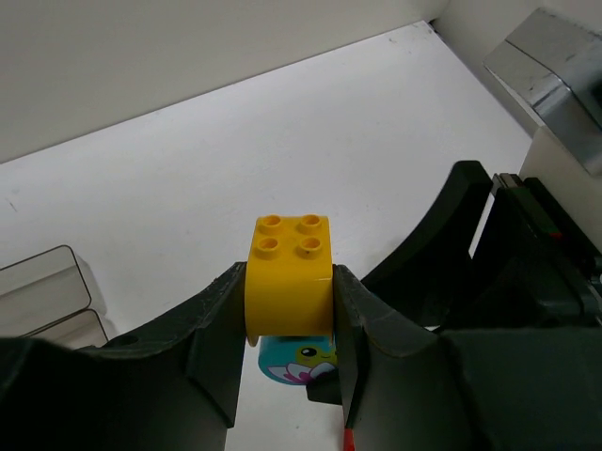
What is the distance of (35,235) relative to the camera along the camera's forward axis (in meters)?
0.45

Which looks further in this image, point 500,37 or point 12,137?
point 500,37

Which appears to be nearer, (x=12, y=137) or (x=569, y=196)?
(x=569, y=196)

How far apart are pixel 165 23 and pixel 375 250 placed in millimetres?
405

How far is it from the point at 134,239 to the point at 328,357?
1.278ft

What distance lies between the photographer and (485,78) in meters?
0.75

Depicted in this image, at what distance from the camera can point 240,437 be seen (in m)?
0.41

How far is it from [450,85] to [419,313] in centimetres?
64.4

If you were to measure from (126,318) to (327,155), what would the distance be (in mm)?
366

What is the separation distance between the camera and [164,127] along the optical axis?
0.54 meters

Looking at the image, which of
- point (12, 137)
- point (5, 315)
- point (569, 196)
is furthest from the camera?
point (12, 137)

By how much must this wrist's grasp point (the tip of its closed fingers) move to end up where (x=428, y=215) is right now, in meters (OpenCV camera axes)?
(0.064, -0.023, 0.023)

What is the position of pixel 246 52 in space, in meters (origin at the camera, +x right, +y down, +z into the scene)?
(-0.087, -0.273, 0.558)

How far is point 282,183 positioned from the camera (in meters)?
0.55

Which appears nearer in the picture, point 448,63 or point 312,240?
point 312,240

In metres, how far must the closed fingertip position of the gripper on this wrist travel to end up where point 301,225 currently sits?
0.02

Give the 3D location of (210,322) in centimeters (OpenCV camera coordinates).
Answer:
(-2.2, 2.2, 8.6)

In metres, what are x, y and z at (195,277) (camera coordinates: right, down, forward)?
(-0.139, 0.060, 0.473)

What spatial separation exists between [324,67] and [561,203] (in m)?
0.59

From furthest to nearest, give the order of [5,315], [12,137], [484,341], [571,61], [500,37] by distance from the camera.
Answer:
[500,37]
[12,137]
[5,315]
[571,61]
[484,341]

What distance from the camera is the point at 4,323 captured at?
1.347 feet

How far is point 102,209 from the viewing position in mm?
481

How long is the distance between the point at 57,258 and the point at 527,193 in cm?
49.6

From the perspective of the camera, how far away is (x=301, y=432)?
16.90 inches

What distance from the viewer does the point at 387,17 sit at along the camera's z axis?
2.241 feet

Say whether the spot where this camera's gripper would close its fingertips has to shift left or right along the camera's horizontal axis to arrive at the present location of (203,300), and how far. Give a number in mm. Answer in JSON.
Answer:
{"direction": "left", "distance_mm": 22}

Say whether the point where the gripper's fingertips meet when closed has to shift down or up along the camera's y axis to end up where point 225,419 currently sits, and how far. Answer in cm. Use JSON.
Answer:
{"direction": "down", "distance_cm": 3.6}
